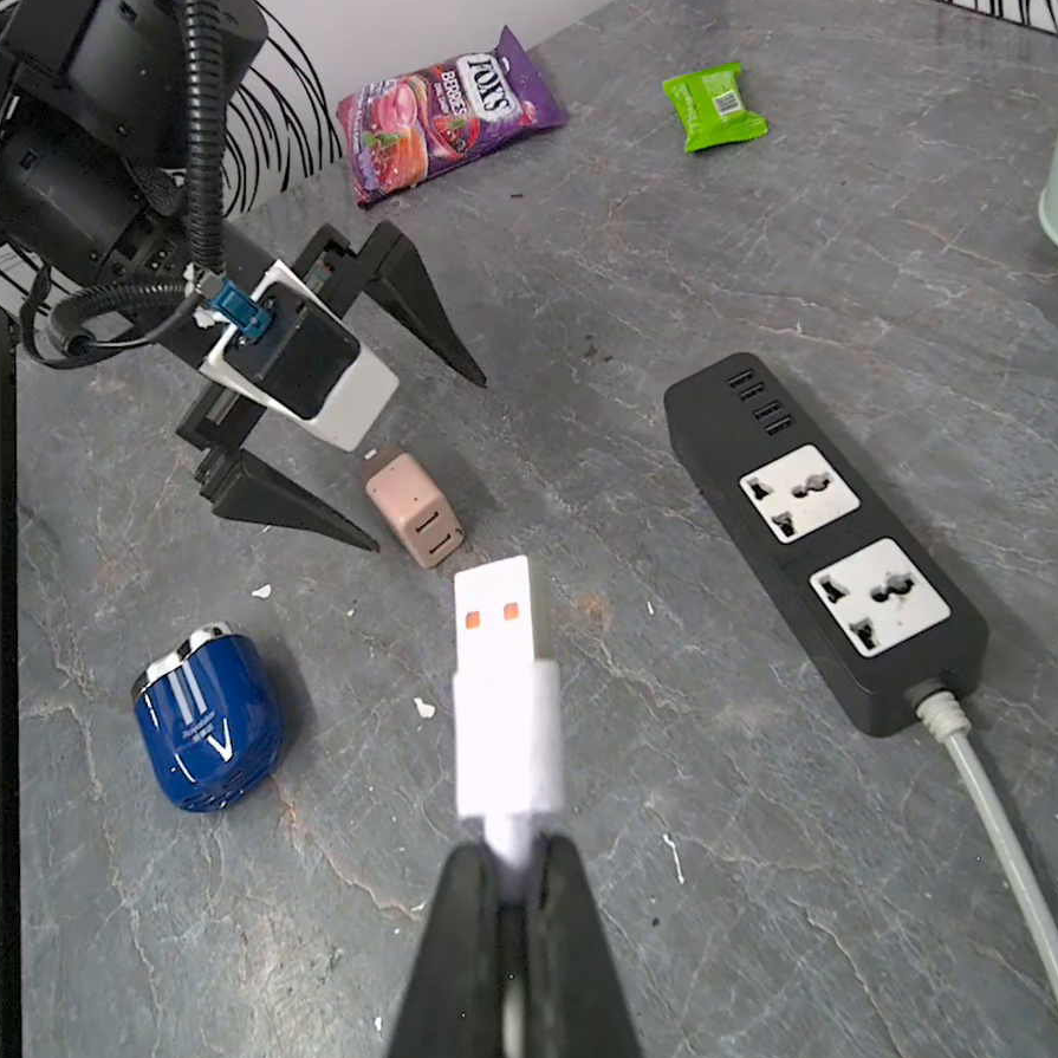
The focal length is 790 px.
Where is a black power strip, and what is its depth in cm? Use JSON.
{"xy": [890, 630], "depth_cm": 27.2}
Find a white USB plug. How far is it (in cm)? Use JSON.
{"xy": [504, 646], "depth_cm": 9.6}
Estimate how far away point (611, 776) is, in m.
0.300
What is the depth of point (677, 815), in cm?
28.5
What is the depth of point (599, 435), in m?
0.405
